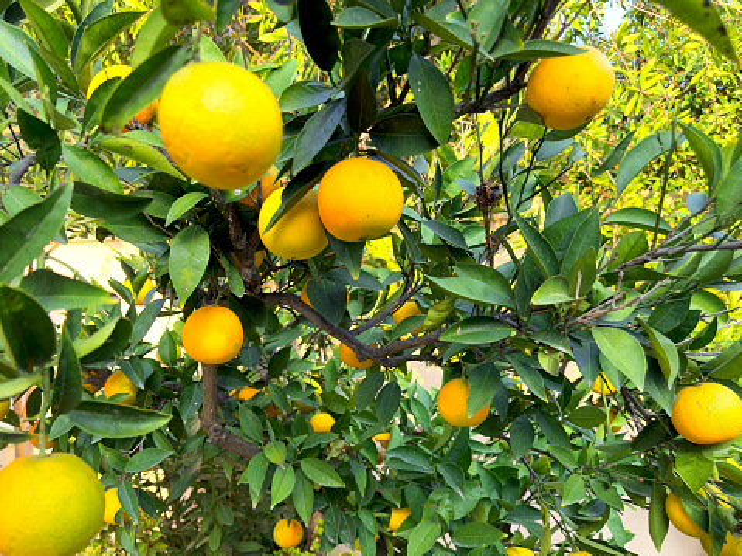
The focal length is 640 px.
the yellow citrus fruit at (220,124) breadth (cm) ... 8
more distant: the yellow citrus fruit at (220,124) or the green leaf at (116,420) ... green leaf
